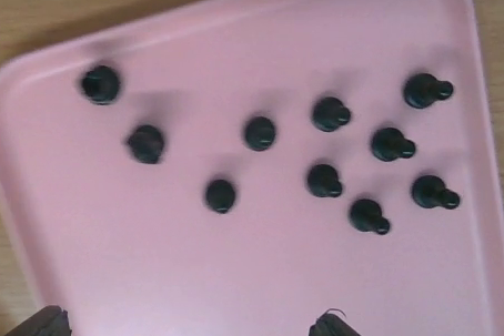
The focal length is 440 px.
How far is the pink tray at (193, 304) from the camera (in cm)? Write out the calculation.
Actual size ~ 22.4 cm
Edges: (24, 262), (499, 192)
Apparent size = sqrt((499 - 24)**2 + (262 - 192)**2) = 480 px
Depth = focal length * actual size / apparent size = 440 * 22.4 / 480 = 20.5 cm
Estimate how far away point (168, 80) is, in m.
0.197
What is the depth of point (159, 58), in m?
0.195
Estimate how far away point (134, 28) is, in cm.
18.7
